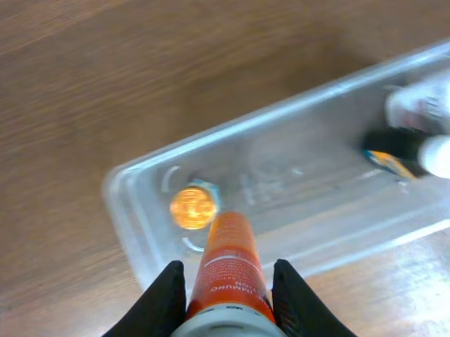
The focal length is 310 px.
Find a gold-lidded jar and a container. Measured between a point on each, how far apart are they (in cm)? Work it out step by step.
Gold-lidded jar: at (195, 204), depth ~ 27.8 cm
Container: at (330, 210), depth ~ 33.4 cm
Offset in the image plane ~ 14.2 cm
Depth offset = 33.4 - 27.8 = 5.6 cm
Straight-line distance = sqrt(offset in the image plane**2 + depth offset**2) = sqrt(14.2**2 + 5.6**2) = 15.3 cm
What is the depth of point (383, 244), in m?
0.336
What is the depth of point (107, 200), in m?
0.340
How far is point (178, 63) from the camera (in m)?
0.326
